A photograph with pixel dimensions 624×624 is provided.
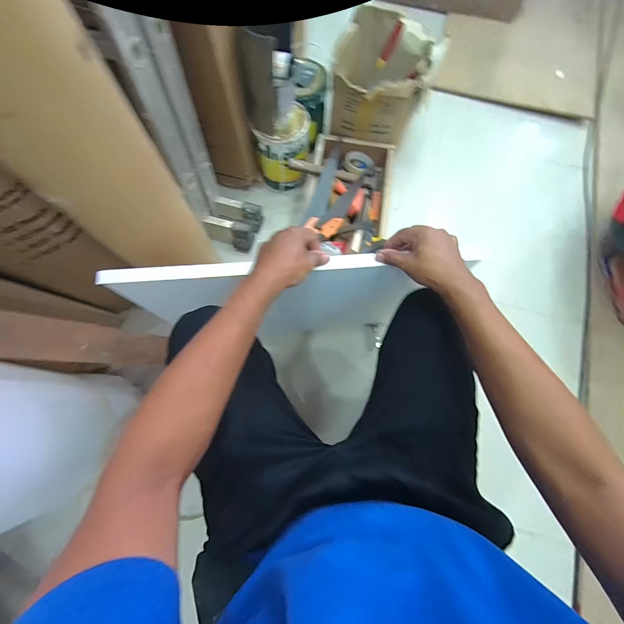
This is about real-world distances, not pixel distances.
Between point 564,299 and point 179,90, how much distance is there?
3.929ft

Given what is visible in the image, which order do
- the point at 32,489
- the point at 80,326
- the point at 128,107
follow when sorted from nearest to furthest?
the point at 128,107 → the point at 32,489 → the point at 80,326

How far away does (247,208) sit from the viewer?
90.4 cm

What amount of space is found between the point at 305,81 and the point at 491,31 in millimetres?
865

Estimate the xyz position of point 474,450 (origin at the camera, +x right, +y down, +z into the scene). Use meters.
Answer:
(0.235, 0.201, 0.427)

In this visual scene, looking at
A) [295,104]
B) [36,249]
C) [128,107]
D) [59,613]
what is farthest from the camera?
[295,104]

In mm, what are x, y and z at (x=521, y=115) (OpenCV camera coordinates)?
(806, -758, 1134)

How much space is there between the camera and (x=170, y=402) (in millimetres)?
290

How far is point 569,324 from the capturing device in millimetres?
907

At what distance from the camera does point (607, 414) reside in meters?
0.832

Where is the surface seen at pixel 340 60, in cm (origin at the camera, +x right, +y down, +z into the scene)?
(8.0, -71.3, 83.4)

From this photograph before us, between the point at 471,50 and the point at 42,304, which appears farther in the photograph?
the point at 471,50

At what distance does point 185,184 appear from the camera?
74.5cm

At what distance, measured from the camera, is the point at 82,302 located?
707 millimetres

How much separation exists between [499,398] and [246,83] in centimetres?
83.8

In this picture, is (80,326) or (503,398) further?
(80,326)

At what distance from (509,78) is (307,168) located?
101.1cm

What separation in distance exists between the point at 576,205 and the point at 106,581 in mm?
1435

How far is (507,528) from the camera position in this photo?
15.65 inches

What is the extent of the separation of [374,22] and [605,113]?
3.378ft

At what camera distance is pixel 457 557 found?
0.262 metres

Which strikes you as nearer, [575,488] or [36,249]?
[575,488]

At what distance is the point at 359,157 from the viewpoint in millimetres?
981
